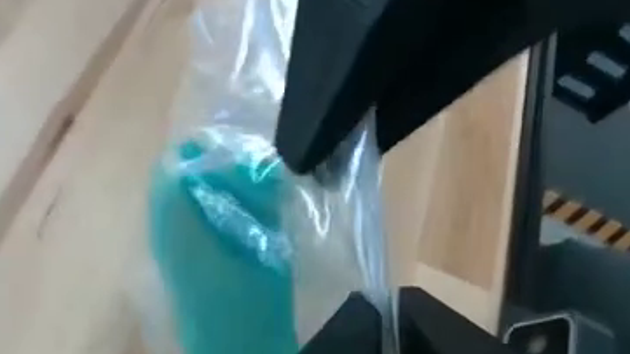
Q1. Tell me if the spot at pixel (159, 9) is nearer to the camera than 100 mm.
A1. Nope.

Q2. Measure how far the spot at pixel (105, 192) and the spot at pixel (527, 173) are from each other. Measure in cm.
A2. Close to 24.5 cm.

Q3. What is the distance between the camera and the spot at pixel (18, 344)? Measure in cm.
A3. 21.2 cm.

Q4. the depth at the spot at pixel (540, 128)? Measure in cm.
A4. It's about 37.1 cm away.

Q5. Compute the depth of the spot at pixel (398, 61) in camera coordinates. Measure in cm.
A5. Around 10.5 cm.

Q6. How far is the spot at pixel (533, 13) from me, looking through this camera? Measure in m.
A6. Approximately 0.109 m.

